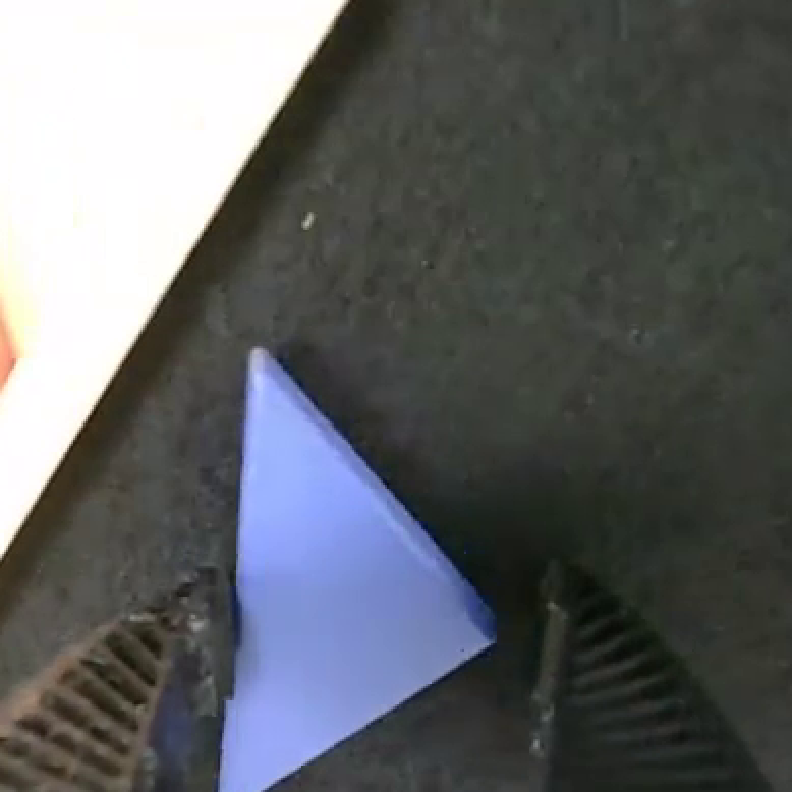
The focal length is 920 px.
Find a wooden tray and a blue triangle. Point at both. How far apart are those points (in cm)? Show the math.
Wooden tray: at (117, 227), depth ≈ 10.6 cm
Blue triangle: at (334, 591), depth ≈ 12.3 cm
Difference across the image ≈ 5.1 cm
Depth difference = 12.3 - 10.6 = 1.7 cm
Straight-line distance = √(difference across the image² + depth difference²) = √(5.1² + 1.7²) = 5.4 cm
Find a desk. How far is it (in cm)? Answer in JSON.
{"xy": [668, 206], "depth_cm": 10.7}
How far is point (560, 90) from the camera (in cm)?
10.2
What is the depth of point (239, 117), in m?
0.101
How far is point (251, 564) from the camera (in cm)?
12.2
